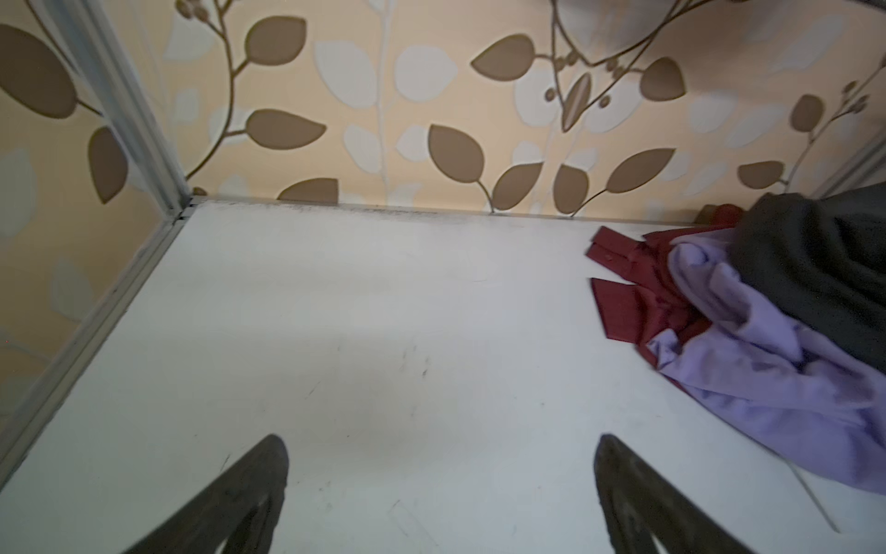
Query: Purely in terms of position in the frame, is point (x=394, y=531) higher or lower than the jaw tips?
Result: lower
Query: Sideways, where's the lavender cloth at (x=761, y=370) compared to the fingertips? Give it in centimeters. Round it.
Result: right by 35 centimetres
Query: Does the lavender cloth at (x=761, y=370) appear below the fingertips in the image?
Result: no
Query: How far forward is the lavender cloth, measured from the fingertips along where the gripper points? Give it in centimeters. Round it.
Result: 19 centimetres
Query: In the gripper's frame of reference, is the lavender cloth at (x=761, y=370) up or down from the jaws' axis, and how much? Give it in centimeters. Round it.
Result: down by 15 centimetres
